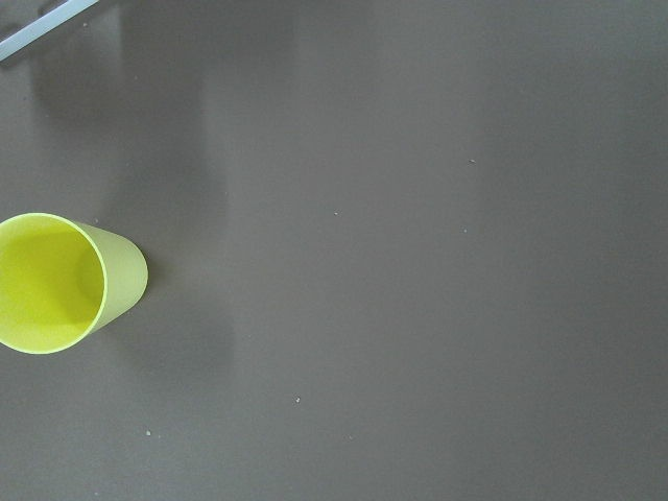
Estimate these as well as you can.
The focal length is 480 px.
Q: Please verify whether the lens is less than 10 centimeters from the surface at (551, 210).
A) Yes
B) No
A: B) No
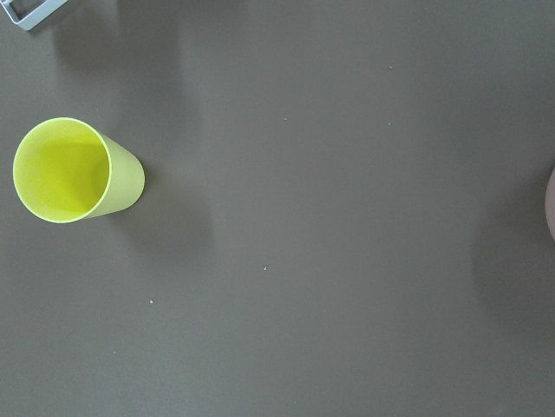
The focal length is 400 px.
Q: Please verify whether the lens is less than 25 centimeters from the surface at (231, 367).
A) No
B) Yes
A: A) No
